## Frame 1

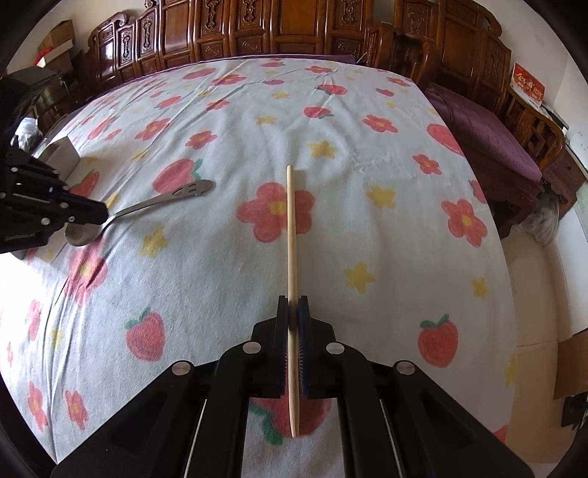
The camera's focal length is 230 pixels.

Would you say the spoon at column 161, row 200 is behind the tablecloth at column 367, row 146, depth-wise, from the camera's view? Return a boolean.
false

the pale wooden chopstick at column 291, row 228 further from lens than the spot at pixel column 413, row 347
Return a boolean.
true

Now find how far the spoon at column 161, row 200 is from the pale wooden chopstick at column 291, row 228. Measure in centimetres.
about 11.8 centimetres

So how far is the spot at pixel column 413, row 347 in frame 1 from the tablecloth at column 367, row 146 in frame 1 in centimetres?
about 18.7 centimetres

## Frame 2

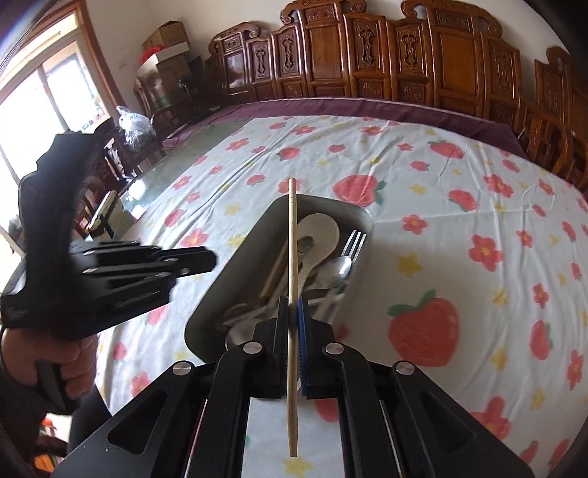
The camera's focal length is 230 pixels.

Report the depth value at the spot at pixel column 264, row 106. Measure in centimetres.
about 113.3 centimetres

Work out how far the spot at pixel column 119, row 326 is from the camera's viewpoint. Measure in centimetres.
about 26.8 centimetres

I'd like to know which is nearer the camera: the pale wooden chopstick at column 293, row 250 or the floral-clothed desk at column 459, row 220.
the pale wooden chopstick

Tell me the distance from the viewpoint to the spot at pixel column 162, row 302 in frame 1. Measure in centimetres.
about 12.7 centimetres

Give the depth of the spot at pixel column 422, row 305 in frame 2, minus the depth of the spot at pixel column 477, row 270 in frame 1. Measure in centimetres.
6.3 centimetres

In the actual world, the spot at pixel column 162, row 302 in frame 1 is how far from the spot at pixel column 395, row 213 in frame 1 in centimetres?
about 18.1 centimetres

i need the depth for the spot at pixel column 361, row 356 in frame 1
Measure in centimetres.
about 7.0 centimetres

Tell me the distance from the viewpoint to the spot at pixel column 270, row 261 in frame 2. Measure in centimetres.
about 27.6 centimetres

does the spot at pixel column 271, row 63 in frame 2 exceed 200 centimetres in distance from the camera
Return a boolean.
false

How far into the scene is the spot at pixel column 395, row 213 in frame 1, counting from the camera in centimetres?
about 16.3 centimetres

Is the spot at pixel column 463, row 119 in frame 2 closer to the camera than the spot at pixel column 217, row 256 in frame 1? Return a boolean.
false

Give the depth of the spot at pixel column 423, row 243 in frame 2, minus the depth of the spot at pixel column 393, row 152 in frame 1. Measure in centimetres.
4.0 centimetres

